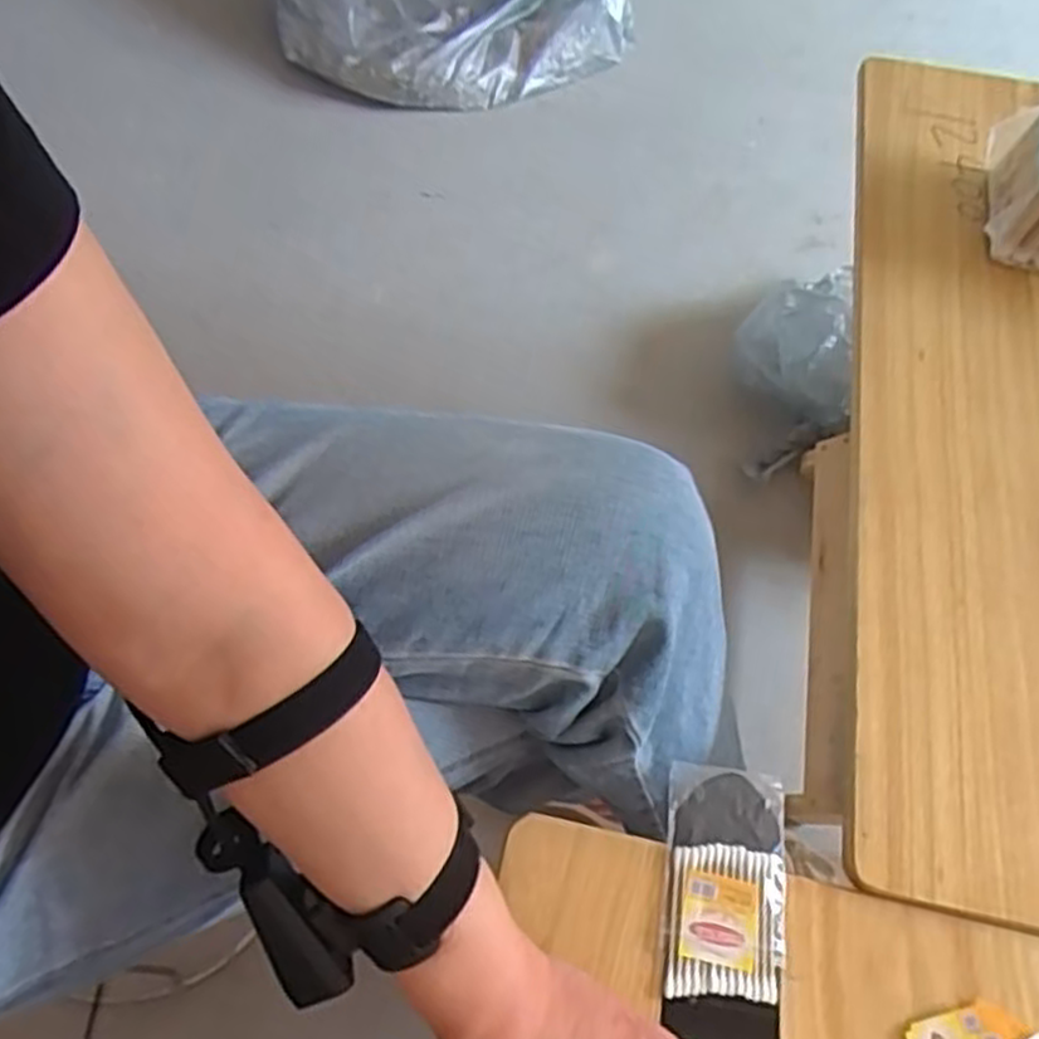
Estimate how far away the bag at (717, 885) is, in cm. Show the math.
Edge pixels: (731, 769), (722, 997)
Real size ≈ 12.4 cm
Size in the image = √((731 - 722)² + (997 - 769)²) = 228 px
Focal length ≈ 860 px
Distance = focal length · real size / size in the image = 860 · 12.4 / 228 = 46.8 cm
